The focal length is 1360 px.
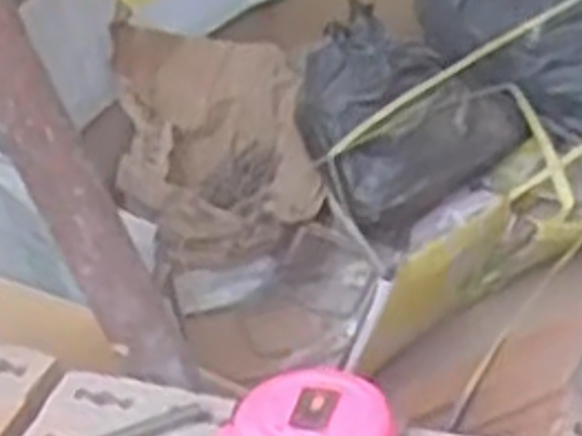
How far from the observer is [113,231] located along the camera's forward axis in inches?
31.67

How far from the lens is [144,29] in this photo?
4.469 feet

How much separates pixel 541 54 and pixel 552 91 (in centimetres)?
3.9

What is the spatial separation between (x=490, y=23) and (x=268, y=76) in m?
0.277

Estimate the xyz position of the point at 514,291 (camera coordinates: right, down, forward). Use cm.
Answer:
(19.0, 6.2, 115.3)

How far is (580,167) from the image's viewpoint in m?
1.215

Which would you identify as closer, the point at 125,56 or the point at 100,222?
the point at 100,222

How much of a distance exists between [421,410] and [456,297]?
0.164 metres

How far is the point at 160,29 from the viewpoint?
1.380 meters

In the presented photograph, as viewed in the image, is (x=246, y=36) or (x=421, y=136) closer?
(x=421, y=136)

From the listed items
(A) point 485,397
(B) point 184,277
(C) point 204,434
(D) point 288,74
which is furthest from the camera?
(D) point 288,74

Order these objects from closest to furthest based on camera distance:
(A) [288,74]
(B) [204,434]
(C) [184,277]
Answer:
(B) [204,434], (C) [184,277], (A) [288,74]

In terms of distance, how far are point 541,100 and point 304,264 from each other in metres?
0.271

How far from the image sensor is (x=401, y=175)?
4.002 feet

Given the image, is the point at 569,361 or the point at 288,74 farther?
the point at 288,74

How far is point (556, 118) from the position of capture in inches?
49.80

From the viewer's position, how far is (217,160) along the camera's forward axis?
4.287ft

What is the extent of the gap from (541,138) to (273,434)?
63.7cm

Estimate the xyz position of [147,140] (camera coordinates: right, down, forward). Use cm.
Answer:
(-13.7, -7.4, 129.4)

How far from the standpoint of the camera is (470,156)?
1.271 metres

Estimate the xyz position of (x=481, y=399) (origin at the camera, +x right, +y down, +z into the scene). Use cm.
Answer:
(12.4, 11.8, 88.6)

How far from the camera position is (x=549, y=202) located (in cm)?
123.1

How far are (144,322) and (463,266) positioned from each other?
39.3cm
